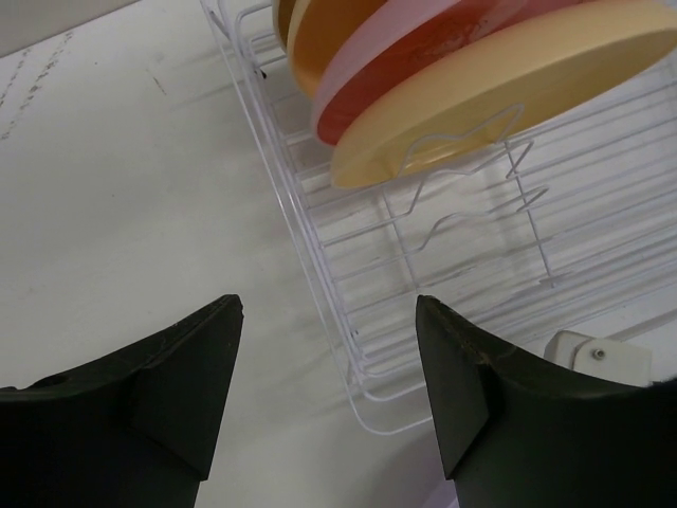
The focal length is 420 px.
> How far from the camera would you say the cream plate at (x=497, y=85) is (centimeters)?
16.8 cm
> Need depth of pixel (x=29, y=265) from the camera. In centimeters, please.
33.7 cm
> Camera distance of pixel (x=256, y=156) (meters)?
0.346 m
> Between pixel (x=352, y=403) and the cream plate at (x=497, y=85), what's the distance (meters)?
0.283 m
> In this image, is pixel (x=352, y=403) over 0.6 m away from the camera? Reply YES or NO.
NO
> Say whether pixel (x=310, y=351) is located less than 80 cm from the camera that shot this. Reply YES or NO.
YES
